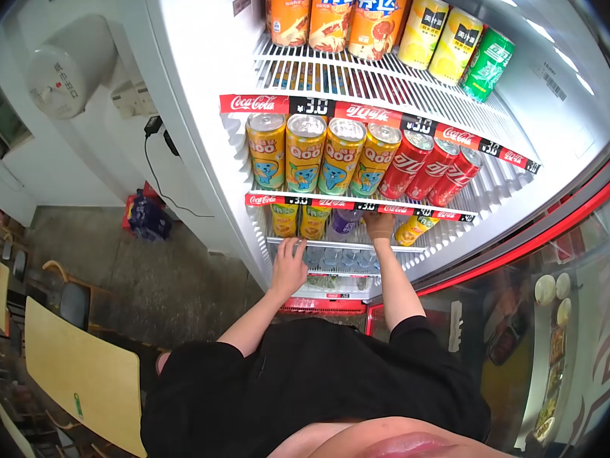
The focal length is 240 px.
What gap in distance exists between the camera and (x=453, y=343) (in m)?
0.477

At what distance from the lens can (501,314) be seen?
114.8 cm

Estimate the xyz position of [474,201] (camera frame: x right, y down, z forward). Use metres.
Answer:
(0.407, -0.063, 0.449)

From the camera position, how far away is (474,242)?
0.466 meters

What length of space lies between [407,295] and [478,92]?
44.0 centimetres

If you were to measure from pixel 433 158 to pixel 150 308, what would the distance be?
190.1 cm

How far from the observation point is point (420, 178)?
1.259 ft

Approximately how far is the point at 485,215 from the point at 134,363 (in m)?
1.290

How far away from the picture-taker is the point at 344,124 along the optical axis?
30.3 centimetres

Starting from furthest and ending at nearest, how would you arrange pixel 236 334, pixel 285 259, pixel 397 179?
pixel 285 259, pixel 236 334, pixel 397 179

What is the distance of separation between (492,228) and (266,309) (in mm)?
557

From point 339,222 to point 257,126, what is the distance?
0.331 metres

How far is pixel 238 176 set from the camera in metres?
0.340

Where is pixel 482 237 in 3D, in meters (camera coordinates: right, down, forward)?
(0.422, 0.020, 0.436)

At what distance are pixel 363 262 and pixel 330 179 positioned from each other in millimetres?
597

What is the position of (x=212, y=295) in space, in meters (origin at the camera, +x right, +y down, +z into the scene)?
(-0.640, 0.463, 1.490)

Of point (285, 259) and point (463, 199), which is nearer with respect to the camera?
point (463, 199)

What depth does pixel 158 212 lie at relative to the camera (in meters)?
1.429

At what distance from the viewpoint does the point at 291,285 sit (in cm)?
57.9

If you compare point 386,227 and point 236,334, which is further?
point 386,227

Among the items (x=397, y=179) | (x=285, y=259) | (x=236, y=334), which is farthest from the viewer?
(x=285, y=259)

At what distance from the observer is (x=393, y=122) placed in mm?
233
